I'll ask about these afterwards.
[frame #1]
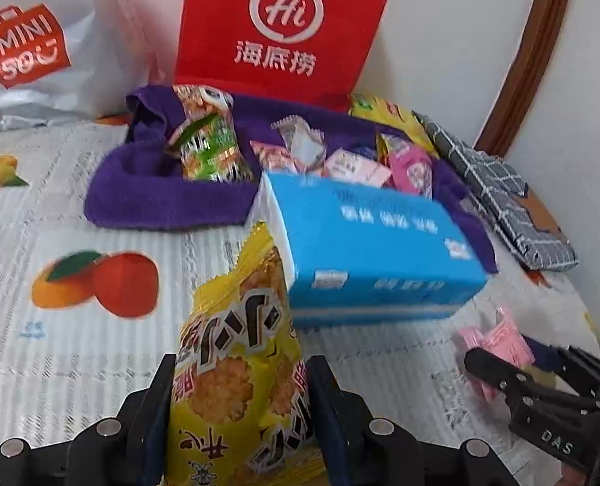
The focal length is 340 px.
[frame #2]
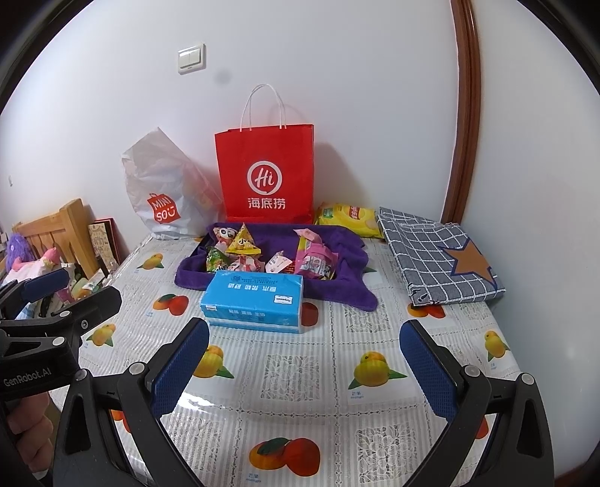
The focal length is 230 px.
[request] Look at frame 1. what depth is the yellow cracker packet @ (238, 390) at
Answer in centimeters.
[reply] 7.8 cm
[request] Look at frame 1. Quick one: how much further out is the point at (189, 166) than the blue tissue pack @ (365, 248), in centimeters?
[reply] 5.6 cm
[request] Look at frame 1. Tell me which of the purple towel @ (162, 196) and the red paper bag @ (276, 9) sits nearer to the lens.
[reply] The purple towel
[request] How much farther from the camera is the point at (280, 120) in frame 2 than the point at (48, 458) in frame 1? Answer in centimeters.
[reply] 49.1 cm
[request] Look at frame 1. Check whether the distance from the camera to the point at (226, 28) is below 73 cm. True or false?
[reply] True
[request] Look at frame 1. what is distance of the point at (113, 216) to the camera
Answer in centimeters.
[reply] 20.0 cm
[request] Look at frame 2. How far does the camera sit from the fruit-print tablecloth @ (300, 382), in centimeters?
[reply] 27.9 cm
